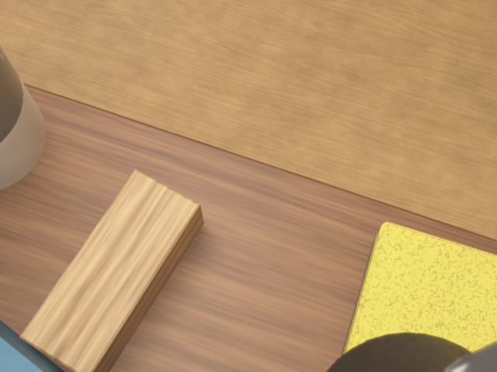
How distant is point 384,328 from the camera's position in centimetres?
31.3

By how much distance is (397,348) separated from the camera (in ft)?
0.60

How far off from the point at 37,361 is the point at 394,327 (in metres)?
0.15

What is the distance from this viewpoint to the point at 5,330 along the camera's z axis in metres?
0.31

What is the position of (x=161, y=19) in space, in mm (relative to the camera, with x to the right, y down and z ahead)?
(-134, -255, 1106)

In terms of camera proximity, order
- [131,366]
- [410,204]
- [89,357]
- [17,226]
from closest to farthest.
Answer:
[89,357]
[131,366]
[17,226]
[410,204]

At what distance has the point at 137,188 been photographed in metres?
0.33

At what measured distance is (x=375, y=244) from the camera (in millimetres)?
333

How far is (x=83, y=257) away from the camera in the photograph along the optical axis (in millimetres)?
320

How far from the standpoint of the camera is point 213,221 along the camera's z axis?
0.36 m

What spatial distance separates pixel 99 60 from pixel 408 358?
0.97 meters

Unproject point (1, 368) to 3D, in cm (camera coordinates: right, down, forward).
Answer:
(-8.9, 6.5, 25.9)

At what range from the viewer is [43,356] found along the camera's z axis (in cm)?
32.0

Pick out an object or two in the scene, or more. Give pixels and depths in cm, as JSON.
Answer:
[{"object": "block", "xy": [116, 276], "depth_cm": 31.7}]

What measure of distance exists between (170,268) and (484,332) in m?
0.14

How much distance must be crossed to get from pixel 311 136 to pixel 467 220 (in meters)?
0.24

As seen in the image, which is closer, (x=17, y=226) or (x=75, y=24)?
(x=17, y=226)
